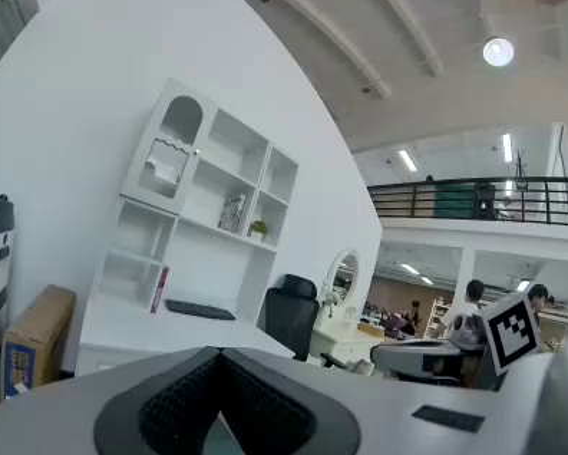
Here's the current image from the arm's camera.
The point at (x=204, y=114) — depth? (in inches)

I'd estimate 40.6 inches.

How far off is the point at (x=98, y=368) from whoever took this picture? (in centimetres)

About 44.1 centimetres from the camera.

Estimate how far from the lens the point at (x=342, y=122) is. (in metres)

It's roughly 5.514 metres from the lens.

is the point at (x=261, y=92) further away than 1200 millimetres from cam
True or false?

True.

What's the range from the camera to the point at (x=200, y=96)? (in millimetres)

1007 millimetres from the camera.

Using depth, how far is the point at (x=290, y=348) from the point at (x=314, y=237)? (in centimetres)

About 100.8 centimetres apart.

